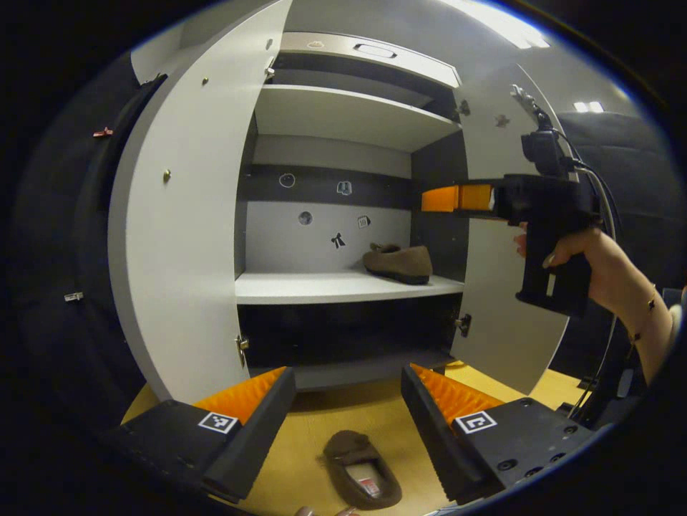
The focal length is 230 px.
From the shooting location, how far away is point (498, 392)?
1.341ft

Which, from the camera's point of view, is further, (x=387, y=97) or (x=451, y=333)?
(x=387, y=97)

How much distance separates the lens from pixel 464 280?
486 mm

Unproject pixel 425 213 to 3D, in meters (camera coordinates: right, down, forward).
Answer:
(0.241, -0.151, 0.632)

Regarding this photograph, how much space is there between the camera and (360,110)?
1.444ft

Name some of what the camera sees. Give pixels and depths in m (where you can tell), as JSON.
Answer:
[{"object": "brown fuzzy shoe", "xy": [398, 262], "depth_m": 0.488}, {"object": "cable", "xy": [609, 215]}]

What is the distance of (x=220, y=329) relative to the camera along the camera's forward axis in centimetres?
23.4

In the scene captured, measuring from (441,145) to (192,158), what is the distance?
2.058 ft

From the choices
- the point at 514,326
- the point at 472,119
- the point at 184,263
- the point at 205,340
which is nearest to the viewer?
the point at 184,263

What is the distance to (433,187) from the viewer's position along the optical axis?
0.593 metres

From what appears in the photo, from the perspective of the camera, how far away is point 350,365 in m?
0.443

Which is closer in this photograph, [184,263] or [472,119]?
[184,263]

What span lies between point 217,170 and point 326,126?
0.449 meters

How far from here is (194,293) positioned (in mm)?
170

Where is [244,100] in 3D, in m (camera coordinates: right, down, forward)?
(-0.150, -0.269, 0.242)

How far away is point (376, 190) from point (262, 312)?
20.85 inches

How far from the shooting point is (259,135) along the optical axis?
22.13 inches

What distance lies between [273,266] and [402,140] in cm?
56.9
